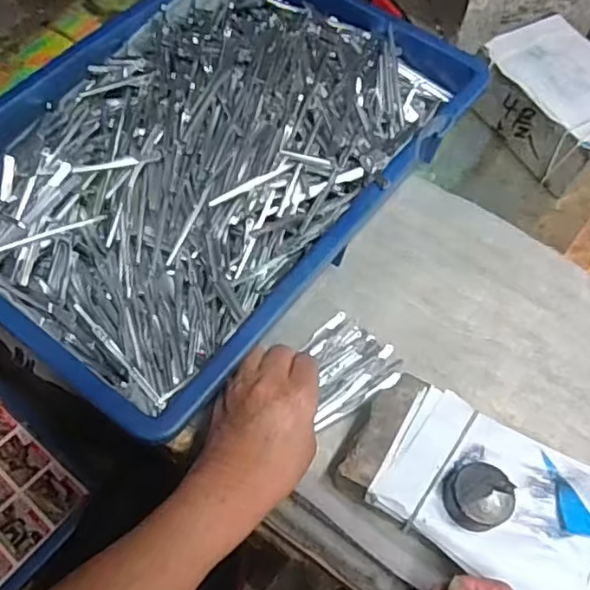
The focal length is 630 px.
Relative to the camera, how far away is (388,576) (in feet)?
1.359

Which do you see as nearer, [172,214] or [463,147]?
[172,214]

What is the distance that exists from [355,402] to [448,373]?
7.8 centimetres

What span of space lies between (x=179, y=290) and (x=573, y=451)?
313mm

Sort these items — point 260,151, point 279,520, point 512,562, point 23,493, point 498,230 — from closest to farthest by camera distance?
point 512,562 < point 279,520 < point 260,151 < point 498,230 < point 23,493

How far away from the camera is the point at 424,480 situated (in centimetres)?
40.6

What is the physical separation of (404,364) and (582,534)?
16.1 centimetres

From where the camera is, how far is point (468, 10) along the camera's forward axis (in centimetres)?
61.3

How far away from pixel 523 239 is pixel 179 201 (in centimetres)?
29.1

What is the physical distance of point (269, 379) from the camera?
0.388 m

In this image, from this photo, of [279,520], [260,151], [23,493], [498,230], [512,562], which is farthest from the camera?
[23,493]

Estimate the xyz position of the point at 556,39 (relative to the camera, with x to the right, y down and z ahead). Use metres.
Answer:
(0.238, -0.233, 0.597)

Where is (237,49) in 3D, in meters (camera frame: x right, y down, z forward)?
(-0.048, -0.203, 0.528)

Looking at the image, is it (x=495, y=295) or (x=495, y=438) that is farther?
(x=495, y=295)

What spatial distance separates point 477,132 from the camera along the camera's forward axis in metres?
0.612

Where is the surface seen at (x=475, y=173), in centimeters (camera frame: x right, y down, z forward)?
(16.4, -11.1, 59.2)

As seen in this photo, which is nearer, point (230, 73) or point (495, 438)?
point (495, 438)

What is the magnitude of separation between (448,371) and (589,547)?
15.2cm

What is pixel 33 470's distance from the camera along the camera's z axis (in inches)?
26.40

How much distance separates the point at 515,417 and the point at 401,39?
34.2 cm

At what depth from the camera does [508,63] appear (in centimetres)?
57.0

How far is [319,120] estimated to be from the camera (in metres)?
0.502

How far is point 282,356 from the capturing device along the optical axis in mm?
415
